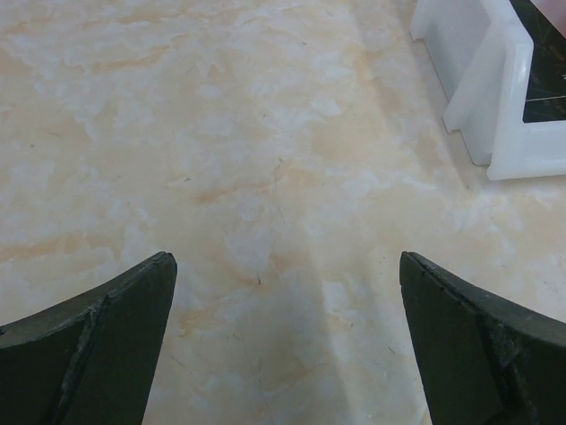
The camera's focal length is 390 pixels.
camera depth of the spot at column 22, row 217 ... 222mm
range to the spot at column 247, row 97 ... 267mm
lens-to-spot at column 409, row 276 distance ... 137mm
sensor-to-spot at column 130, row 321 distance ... 107mm
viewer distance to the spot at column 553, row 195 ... 229mm
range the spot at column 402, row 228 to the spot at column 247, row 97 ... 137mm
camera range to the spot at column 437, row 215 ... 223mm
